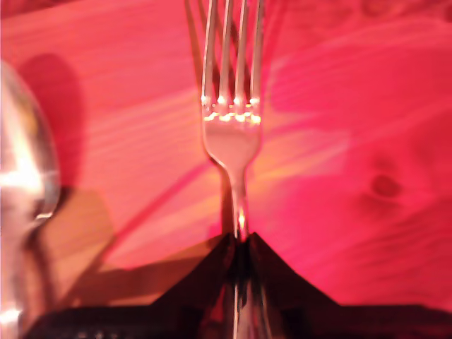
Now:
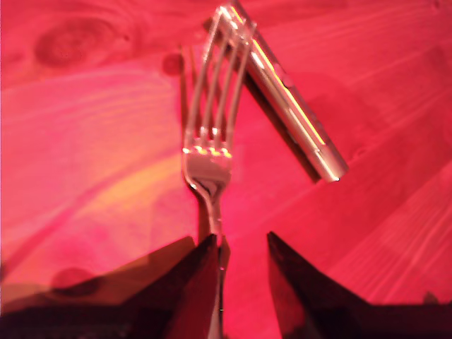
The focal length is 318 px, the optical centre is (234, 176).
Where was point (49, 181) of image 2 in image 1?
[364, 110]
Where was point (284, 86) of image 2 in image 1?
out of view
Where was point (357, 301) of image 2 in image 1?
on the gripper
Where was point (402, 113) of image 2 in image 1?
out of view
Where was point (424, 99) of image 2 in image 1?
out of view
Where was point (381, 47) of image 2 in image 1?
out of view
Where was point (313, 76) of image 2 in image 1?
out of view
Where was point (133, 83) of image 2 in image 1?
[417, 33]
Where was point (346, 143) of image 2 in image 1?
out of view
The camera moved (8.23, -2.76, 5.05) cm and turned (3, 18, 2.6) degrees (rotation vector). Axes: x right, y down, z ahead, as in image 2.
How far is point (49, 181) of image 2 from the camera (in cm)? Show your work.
In image 1: (364, 110)
Lens distortion: small
With the camera's turn undone = (364, 110) rotated by (-3, -18, -2.6) degrees = (254, 128)
Parallax in x = 254 - 49 = 205 px
Pixels from centre = 254 - 234 = 20 px
Depth = (focal length * move right - pixels from centre * move ahead) / parallax = (318 * 8.23 - 20 * 5.05) / 205 = (2617.14 - 101) / 205 = 2516.14 / 205 = 12.3 cm
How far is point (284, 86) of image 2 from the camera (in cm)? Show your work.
In image 1: out of view, so can't triangulate
Depth: about 17.1 cm
